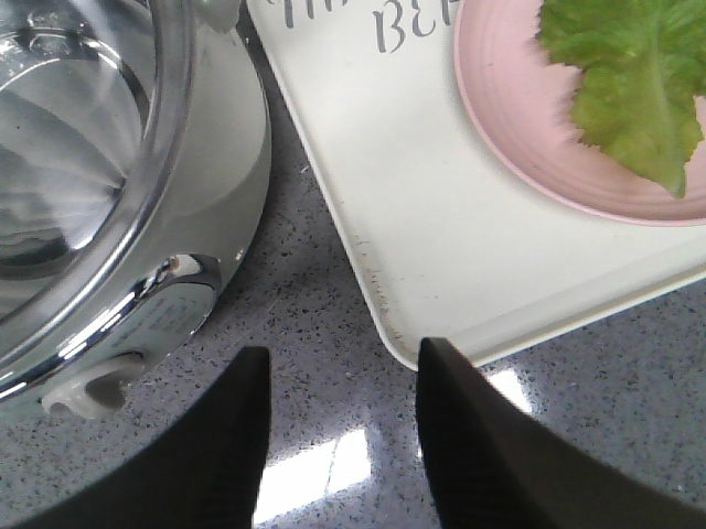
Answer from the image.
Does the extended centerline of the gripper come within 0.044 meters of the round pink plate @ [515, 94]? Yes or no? no
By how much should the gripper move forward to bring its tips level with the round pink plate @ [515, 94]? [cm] Roughly 21.7 centimeters ahead of the tips.
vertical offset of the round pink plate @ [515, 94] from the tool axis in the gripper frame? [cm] You'd move 3.5 centimeters up.
